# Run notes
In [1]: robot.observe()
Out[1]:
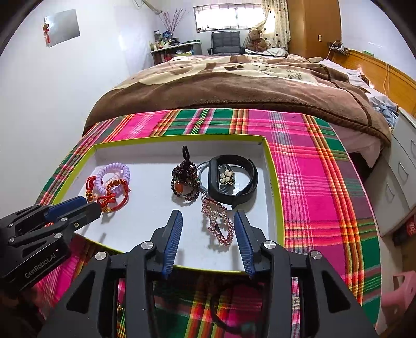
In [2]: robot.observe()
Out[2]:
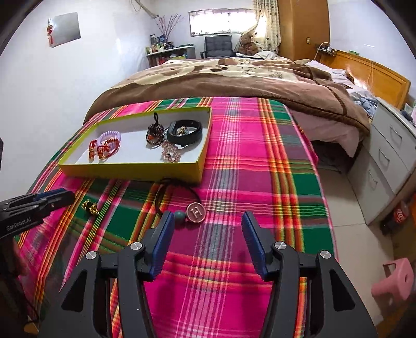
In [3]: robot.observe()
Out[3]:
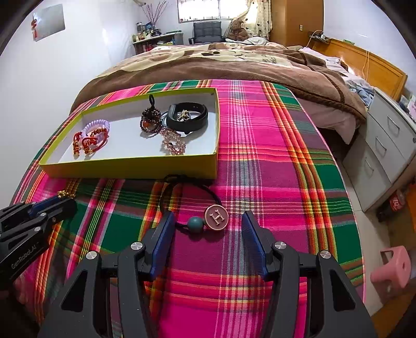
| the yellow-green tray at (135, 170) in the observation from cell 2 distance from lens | 18.2cm |
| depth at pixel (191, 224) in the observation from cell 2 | 15.2cm |
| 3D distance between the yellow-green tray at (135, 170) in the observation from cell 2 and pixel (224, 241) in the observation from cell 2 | 13.0cm |
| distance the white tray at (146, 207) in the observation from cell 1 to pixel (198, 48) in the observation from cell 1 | 279.7cm |
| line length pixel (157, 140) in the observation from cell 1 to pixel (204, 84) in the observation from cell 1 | 53.5cm |
